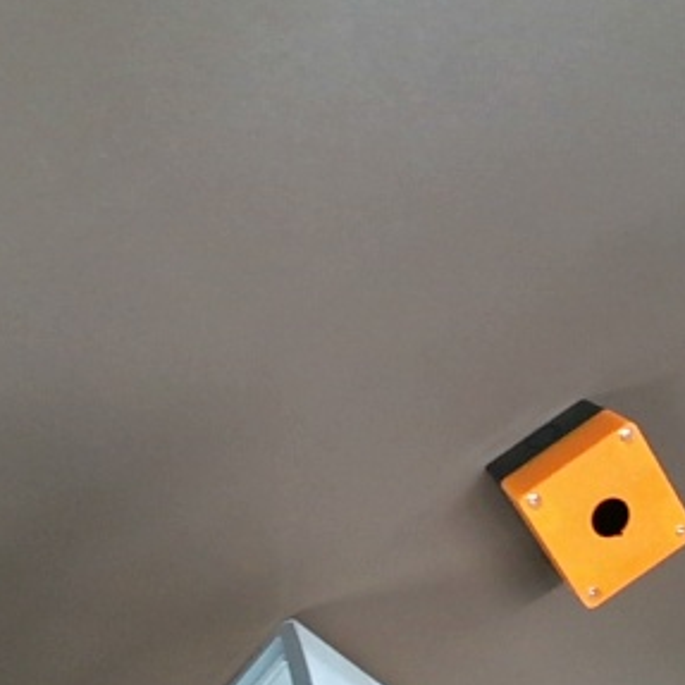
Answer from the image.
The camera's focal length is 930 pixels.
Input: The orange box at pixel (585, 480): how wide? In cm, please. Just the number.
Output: 7.4
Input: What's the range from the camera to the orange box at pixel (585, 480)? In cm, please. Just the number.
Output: 47.0
